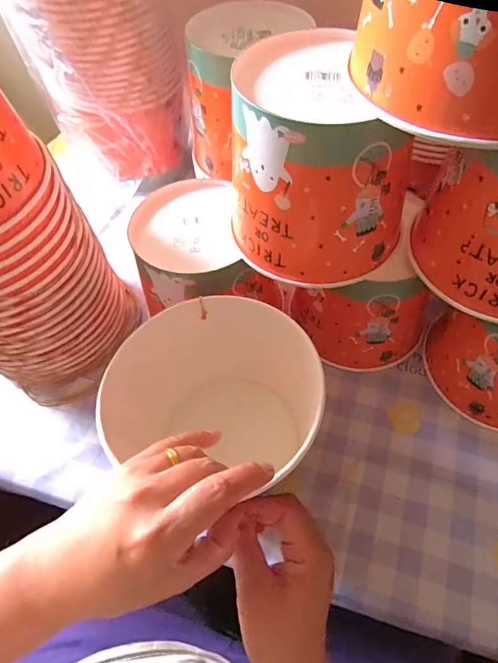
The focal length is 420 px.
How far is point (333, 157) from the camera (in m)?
0.269
